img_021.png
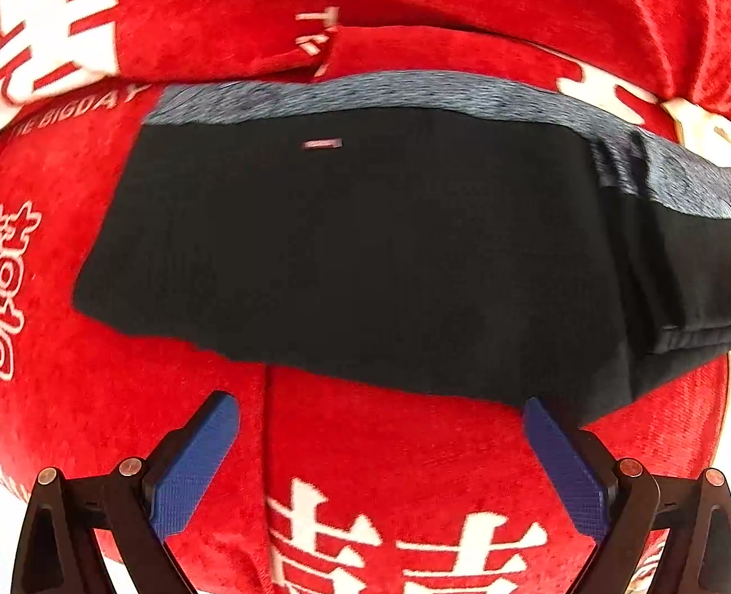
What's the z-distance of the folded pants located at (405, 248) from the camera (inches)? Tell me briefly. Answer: Roughly 6.9 inches.
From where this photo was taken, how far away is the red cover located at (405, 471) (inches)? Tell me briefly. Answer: Somewhere near 6.9 inches.
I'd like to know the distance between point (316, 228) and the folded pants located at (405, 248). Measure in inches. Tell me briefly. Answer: Around 1.9 inches.
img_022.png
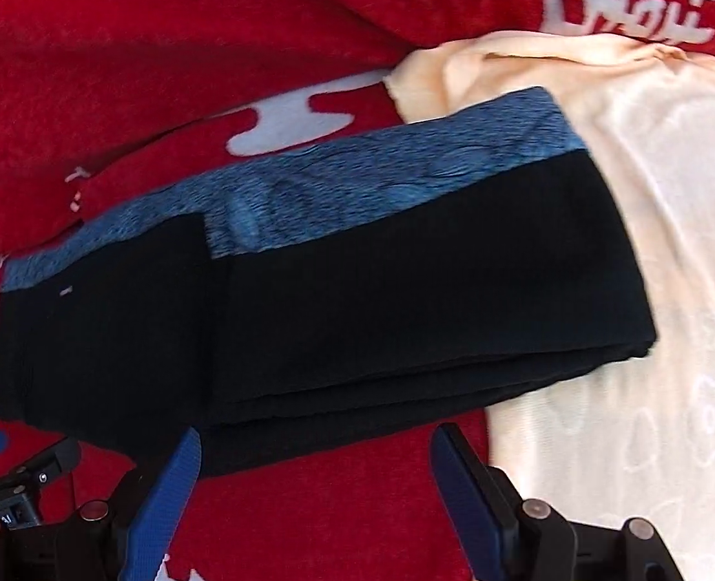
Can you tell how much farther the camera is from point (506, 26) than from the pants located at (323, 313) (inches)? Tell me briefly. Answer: Estimated 1.2 inches.
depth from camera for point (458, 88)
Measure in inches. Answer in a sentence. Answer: It's roughly 9.7 inches from the lens.
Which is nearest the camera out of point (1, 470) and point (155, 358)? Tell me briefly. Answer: Point (155, 358), by the look of it.
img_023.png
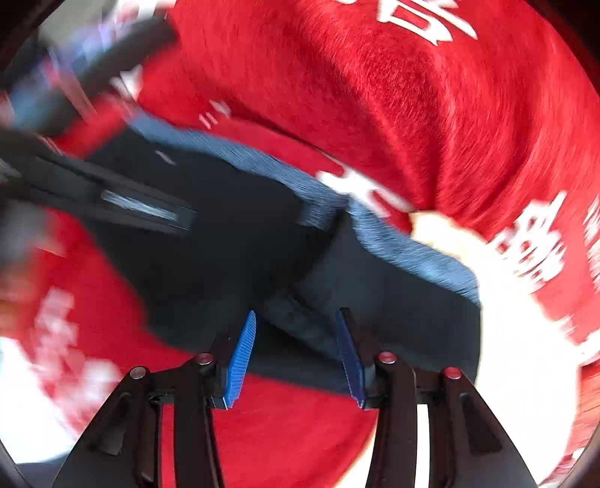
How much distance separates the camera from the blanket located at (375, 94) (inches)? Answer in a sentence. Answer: The camera is 7.4 inches from the blanket located at (375, 94).
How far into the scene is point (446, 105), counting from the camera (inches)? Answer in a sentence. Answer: I'd estimate 6.6 inches.
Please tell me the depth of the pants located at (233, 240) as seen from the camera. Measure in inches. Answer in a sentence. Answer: It's 8.5 inches away.
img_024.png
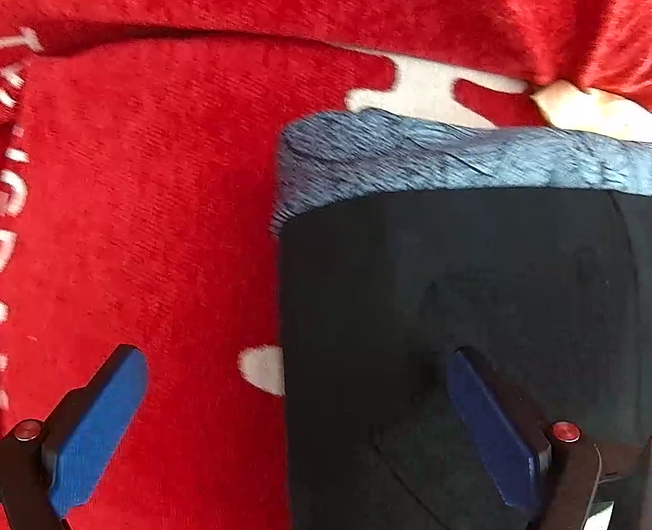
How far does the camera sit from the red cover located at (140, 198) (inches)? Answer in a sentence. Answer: That's 7.0 inches.
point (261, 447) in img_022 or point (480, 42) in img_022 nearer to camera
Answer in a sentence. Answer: The closer one is point (261, 447) in img_022.
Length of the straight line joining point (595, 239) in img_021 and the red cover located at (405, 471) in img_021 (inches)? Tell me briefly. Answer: Best guess: 6.9 inches.
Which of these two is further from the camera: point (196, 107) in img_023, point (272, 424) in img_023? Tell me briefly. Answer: Farther: point (196, 107) in img_023
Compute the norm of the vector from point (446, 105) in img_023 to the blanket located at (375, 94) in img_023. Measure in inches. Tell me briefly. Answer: Roughly 3.2 inches.
